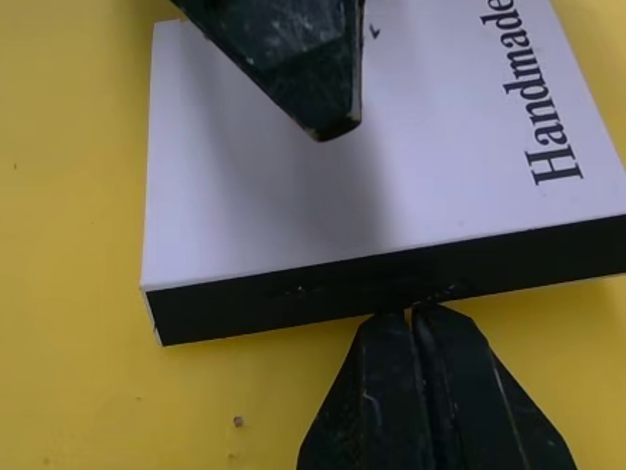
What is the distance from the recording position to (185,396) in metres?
0.096

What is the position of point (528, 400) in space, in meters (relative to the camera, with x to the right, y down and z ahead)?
(0.029, 0.022, 0.071)

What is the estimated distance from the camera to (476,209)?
0.092 meters

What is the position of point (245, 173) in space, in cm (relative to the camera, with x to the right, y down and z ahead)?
(-1.2, -1.1, 10.2)

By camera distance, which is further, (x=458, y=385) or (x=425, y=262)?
(x=425, y=262)

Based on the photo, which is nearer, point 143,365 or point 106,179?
point 143,365

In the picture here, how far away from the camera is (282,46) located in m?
0.068

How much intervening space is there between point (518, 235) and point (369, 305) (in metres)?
0.028

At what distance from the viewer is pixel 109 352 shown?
0.101 meters

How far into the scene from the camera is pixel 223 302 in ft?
0.309

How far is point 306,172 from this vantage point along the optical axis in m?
0.100

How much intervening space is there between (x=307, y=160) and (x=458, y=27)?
0.045 m

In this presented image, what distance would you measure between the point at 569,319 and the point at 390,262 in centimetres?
4.0

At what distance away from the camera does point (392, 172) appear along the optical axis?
98 mm

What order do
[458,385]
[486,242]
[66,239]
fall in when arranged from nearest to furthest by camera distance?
[458,385]
[486,242]
[66,239]

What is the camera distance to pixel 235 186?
0.331 feet

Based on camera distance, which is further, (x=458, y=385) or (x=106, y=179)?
(x=106, y=179)

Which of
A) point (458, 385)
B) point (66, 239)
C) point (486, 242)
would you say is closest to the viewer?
point (458, 385)

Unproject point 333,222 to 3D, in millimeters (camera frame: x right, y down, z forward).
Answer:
(4, -2, 94)

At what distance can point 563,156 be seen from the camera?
95 millimetres

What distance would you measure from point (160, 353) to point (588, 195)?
79 millimetres

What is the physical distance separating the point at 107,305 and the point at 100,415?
2.0 cm

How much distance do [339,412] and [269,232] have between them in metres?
0.035
